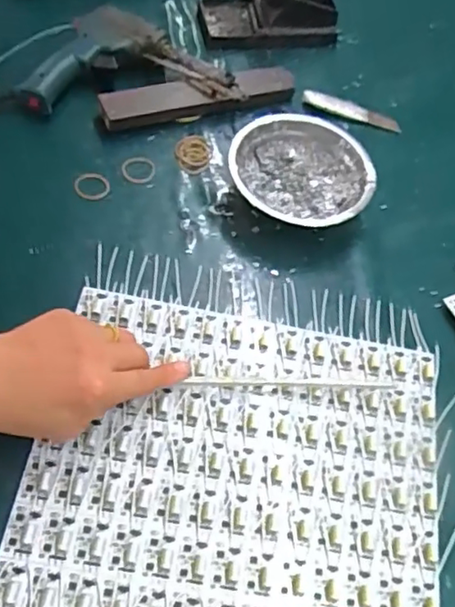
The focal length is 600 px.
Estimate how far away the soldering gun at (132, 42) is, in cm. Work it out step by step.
Opposite edges: (14, 92), (233, 75)
Actual span ~ 22.1 cm
Span in pixels = sqrt((233 - 14)**2 + (92 - 75)**2) = 220 px
Distance from the camera = focal length * actual span / span in pixels = 600 * 22.1 / 220 = 60.3 cm
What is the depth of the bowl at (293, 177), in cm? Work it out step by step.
Opposite edges: (229, 170), (375, 170)
Actual span ~ 13.4 cm
Span in pixels = 375 - 229 = 146 px
Distance from the camera = focal length * actual span / span in pixels = 600 * 13.4 / 146 = 55.1 cm
